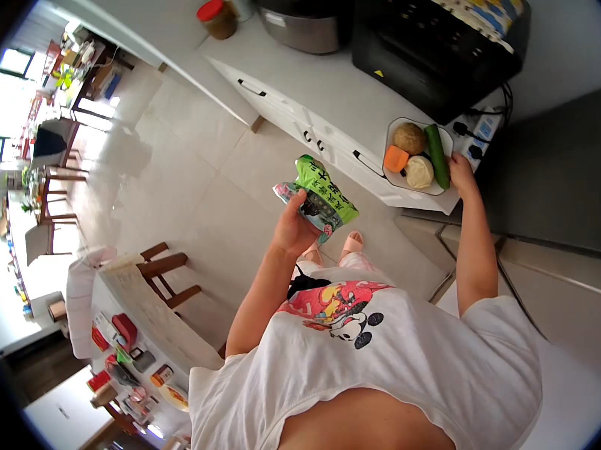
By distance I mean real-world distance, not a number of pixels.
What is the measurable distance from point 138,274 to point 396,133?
1275 mm

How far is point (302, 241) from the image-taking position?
1.311 ft

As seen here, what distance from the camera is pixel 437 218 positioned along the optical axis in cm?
74.9

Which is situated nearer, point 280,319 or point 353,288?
point 280,319

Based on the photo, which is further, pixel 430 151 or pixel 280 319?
pixel 430 151

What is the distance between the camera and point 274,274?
14.66 inches

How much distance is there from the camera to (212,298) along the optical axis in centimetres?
147.8

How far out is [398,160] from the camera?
17.63 inches

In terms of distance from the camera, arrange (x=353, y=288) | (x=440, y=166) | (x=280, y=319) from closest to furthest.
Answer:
(x=280, y=319)
(x=353, y=288)
(x=440, y=166)

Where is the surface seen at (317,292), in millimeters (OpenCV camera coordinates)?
(27, 112, 370)

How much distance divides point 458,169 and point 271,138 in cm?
113.9

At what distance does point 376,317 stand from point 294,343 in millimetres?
102

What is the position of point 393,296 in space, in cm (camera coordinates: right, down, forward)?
(11.9, 9.4, 27.3)

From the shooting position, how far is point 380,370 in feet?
0.58

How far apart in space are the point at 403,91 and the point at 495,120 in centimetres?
27.7

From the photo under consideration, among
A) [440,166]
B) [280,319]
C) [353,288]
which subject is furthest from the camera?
[440,166]

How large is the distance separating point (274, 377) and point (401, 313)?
0.520 feet

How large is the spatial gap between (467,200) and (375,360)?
346 millimetres

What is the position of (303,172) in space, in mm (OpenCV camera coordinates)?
(5, -86, 371)

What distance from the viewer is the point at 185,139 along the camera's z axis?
1.38 m

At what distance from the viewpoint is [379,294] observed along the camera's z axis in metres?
0.29

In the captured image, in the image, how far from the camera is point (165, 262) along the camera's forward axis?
48.53 inches
